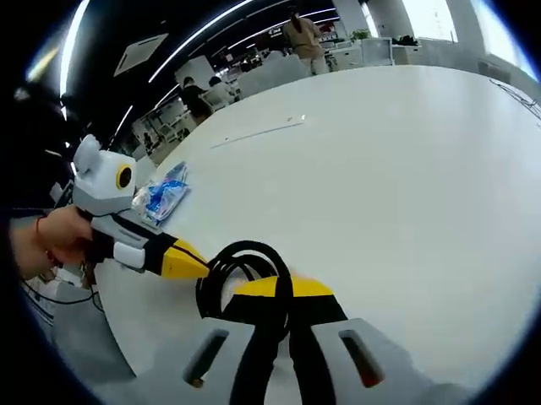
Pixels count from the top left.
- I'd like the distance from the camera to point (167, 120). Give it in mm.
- Point (167, 120) sits about 4462 mm away.
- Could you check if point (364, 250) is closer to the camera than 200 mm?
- yes
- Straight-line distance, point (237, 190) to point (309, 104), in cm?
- The distance is about 32.9 cm.
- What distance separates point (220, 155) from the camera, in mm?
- Roughly 424 mm.
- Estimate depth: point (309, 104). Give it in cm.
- That's 44.2 cm.
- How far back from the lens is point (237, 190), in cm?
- That's 28.2 cm.
